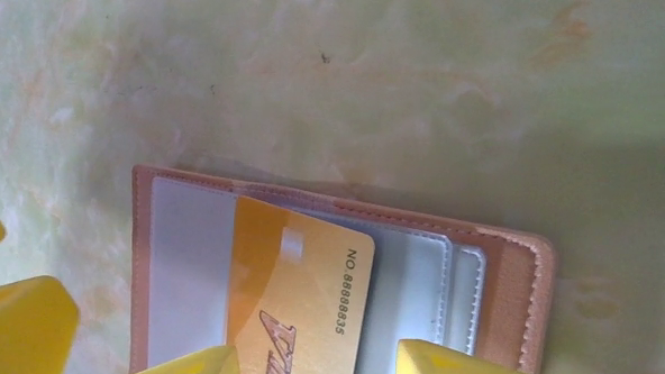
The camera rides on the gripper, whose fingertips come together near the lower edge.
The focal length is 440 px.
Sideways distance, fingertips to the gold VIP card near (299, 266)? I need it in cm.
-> left: 0.5 cm
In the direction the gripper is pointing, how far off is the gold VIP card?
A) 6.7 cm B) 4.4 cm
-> B) 4.4 cm
